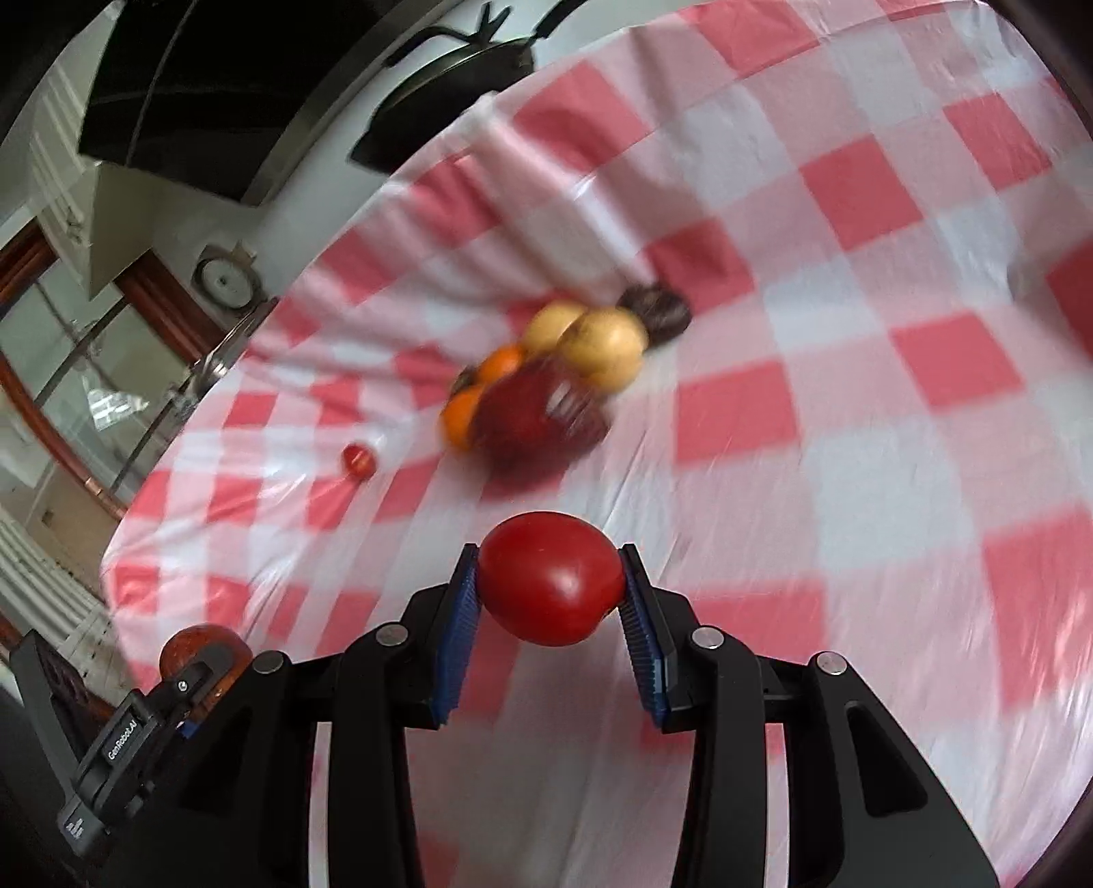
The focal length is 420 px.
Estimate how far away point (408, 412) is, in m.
0.36
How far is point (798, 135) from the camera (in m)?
0.14
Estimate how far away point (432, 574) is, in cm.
21.5
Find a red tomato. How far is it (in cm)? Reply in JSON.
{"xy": [552, 578], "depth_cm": 9.5}
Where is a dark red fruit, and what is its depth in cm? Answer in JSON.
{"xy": [540, 417], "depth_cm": 17.4}
